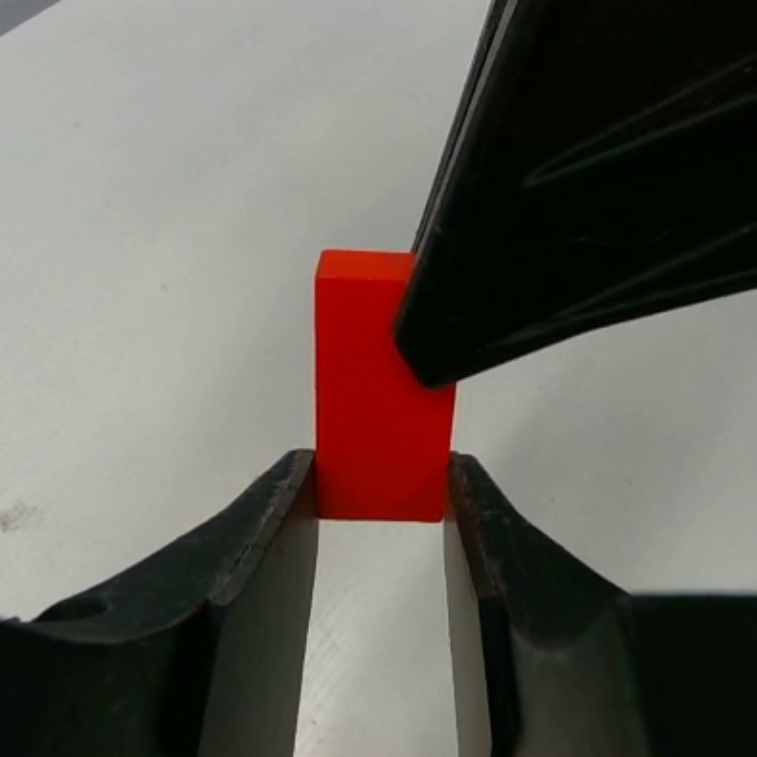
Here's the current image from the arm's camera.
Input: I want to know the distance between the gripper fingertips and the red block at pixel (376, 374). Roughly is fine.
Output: The straight-line distance between the gripper tips and the red block at pixel (376, 374) is 3 centimeters.
